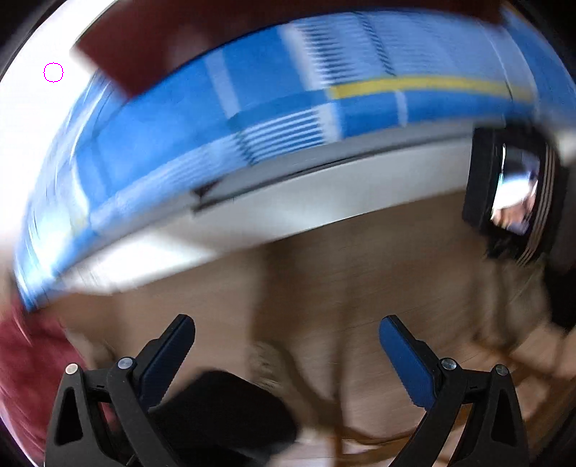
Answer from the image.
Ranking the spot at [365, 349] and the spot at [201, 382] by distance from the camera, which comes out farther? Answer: the spot at [365, 349]
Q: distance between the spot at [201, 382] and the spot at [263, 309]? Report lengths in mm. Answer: around 273 mm
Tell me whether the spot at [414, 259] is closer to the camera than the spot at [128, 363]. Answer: no
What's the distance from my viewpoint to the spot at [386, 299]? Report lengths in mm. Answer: around 425 mm
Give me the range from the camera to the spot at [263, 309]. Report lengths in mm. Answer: around 489 mm
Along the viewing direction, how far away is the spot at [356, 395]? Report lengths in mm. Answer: around 388 mm
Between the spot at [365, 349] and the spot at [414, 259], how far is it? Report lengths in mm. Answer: around 219 mm
